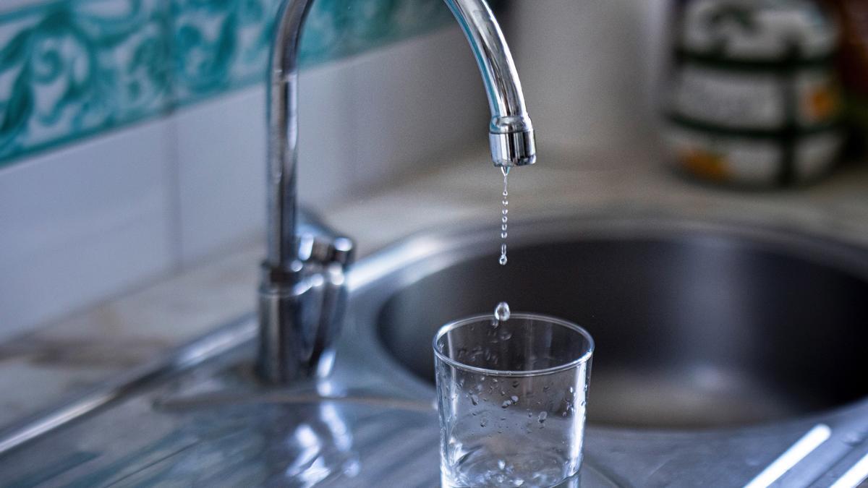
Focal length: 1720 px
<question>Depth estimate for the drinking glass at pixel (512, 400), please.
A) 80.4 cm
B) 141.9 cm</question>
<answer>A</answer>
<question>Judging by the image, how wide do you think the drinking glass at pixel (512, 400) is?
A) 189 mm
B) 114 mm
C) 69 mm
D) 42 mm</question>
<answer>C</answer>
